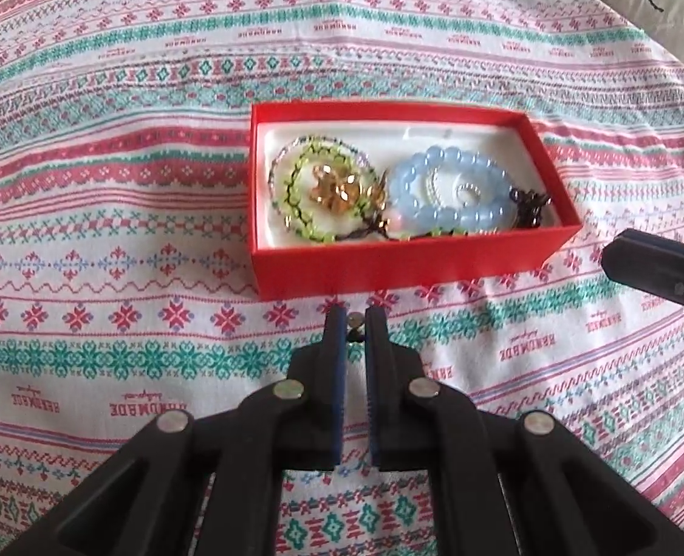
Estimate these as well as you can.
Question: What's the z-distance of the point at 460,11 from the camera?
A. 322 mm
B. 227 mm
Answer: A

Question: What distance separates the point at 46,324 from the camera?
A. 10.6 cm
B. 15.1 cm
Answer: B

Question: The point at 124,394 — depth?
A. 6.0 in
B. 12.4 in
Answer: A

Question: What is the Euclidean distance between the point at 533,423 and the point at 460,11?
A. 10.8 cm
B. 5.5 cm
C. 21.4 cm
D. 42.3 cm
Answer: D

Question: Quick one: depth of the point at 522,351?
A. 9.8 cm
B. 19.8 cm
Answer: B

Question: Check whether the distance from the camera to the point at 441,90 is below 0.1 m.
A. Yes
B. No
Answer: B

